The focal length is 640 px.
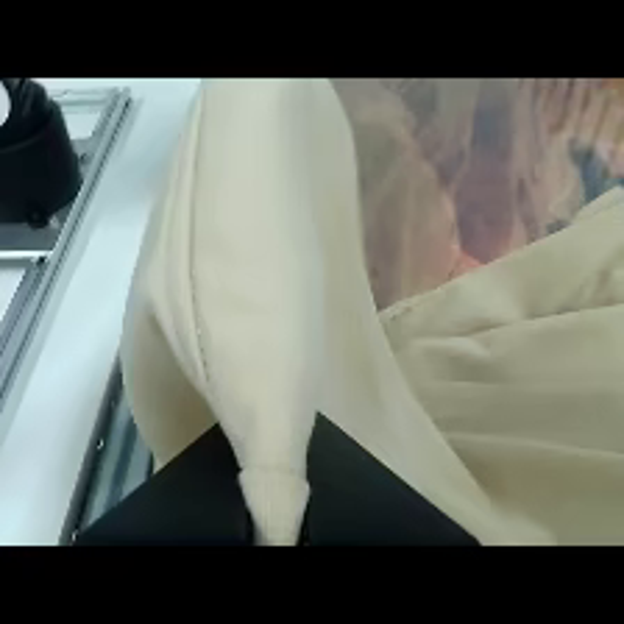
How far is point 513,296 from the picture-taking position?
0.461 metres

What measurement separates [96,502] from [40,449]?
6.2 cm

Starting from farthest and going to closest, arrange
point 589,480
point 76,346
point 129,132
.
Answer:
point 129,132 → point 76,346 → point 589,480

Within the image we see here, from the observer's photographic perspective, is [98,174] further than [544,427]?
Yes

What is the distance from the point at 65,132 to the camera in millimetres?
593

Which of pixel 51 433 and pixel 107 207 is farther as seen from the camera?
pixel 107 207

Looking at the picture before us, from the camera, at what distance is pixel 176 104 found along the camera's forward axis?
0.762m

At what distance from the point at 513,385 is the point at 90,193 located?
44.4 cm

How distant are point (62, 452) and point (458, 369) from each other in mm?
274

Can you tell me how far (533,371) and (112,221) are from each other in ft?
1.326

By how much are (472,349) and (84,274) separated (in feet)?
1.101

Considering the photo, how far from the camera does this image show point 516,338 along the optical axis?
0.429 meters

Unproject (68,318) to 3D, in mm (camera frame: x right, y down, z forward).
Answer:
(-168, -22, 529)

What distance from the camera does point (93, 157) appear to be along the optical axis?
0.668 meters

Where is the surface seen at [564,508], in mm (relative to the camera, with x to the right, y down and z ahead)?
(160, 89, 350)

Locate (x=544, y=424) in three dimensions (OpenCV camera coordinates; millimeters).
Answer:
(165, 48, 385)

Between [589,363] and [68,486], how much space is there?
0.345 meters

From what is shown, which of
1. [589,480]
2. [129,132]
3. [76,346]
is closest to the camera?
[589,480]

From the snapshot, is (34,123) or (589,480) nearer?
(589,480)

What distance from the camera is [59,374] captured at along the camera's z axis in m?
0.487

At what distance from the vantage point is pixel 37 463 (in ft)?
1.417

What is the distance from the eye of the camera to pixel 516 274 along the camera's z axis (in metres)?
0.471

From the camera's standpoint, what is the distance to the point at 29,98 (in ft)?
1.791
